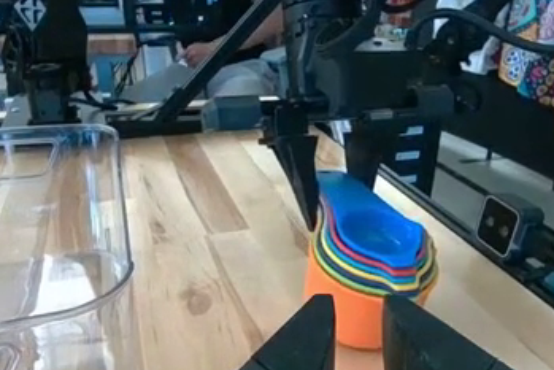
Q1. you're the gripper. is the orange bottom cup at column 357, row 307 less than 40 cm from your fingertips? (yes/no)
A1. Yes

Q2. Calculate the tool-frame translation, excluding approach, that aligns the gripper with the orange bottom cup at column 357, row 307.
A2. 1.4 cm right, then 10.1 cm down

